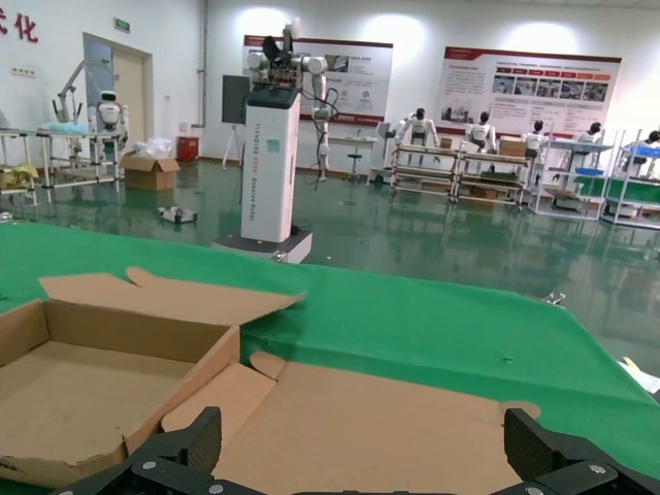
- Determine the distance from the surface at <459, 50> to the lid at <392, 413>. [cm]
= 688.1
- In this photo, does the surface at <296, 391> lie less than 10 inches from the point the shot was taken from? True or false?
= false
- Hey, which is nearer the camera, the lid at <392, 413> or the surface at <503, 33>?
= lid at <392, 413>
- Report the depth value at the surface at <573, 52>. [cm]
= 591.4
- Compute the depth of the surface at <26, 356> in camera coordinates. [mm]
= 438
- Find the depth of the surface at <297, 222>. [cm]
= 426.6
